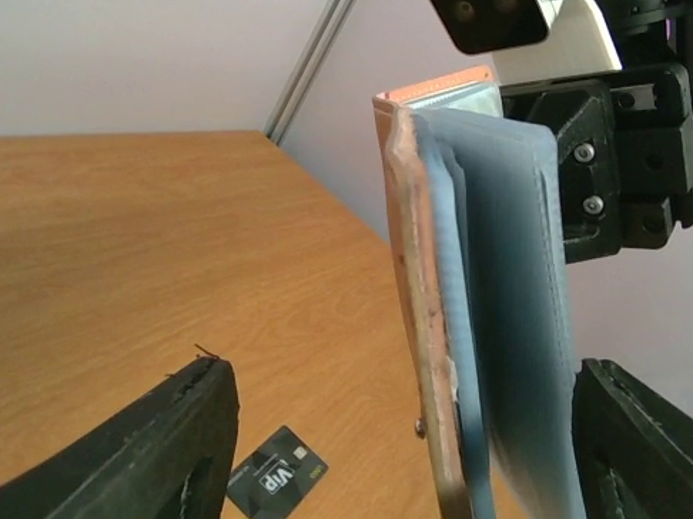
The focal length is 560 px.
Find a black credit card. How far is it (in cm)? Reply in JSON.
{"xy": [277, 476], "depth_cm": 44.1}
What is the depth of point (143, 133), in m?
0.763
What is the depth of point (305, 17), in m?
0.879
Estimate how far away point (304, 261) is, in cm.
70.8
